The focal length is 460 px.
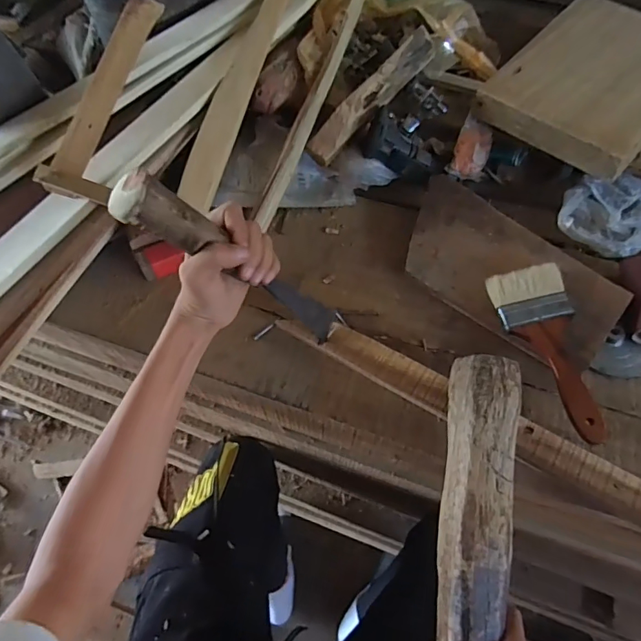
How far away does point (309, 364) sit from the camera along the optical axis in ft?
1.62

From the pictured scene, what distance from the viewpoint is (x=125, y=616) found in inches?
20.32

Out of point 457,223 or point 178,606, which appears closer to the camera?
point 178,606

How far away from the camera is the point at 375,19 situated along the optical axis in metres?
0.67

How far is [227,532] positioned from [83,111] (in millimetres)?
493

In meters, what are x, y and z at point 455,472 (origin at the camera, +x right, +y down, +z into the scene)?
(0.117, 0.131, 0.394)

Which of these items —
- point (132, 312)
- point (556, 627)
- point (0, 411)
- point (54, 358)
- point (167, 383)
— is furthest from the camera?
point (0, 411)

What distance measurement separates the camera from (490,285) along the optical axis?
0.50m

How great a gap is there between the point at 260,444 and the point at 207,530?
16.0 cm

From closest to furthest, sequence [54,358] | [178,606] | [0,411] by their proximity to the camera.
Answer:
[178,606] → [54,358] → [0,411]

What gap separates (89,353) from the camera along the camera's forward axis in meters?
0.59

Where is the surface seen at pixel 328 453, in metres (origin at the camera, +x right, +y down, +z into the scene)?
(0.010, 0.170, 0.584)

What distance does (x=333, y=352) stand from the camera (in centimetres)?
48.0

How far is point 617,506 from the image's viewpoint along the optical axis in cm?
39.9

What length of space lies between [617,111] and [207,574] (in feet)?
2.26

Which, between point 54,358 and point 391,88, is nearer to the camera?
point 391,88

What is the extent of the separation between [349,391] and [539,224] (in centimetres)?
33.7

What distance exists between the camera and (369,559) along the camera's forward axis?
35.80 inches

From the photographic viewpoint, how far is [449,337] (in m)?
0.50

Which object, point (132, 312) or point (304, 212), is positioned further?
point (304, 212)

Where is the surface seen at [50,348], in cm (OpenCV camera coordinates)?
(-38.5, 4.0, 65.2)

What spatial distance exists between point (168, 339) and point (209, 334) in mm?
35

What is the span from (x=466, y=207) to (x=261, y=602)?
0.51 metres
